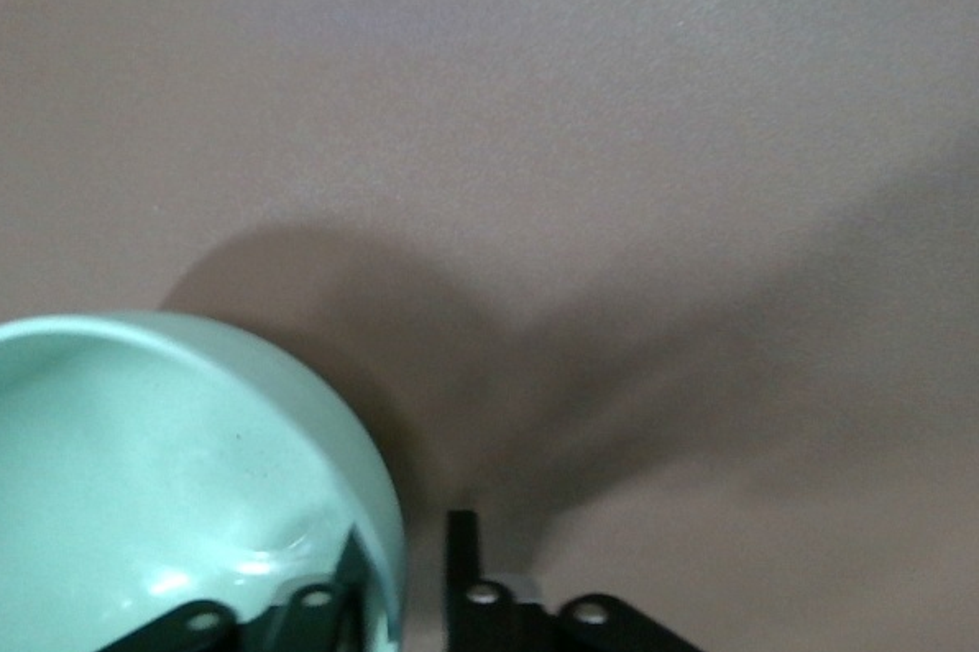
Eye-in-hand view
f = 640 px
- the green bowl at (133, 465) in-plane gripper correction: left: 8.3 centimetres and up: 1.2 centimetres
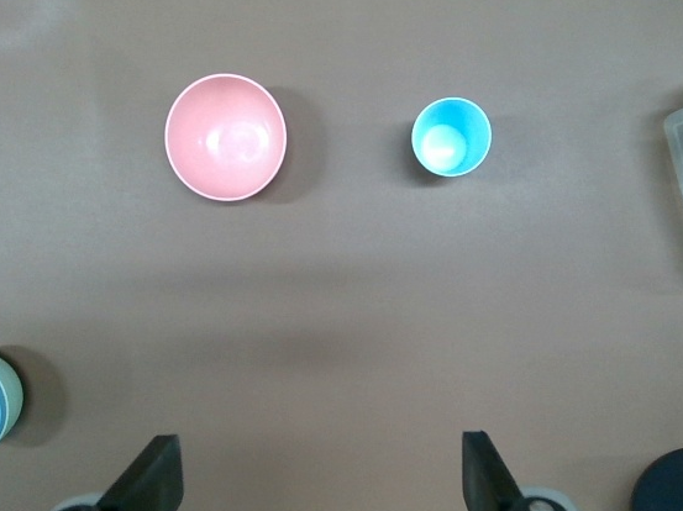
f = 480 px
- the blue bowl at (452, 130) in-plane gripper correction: right: 12.5 centimetres and up: 16.7 centimetres
